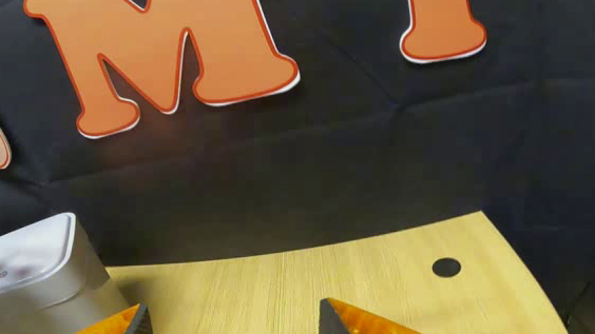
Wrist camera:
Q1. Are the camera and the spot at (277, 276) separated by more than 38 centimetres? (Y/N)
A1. Y

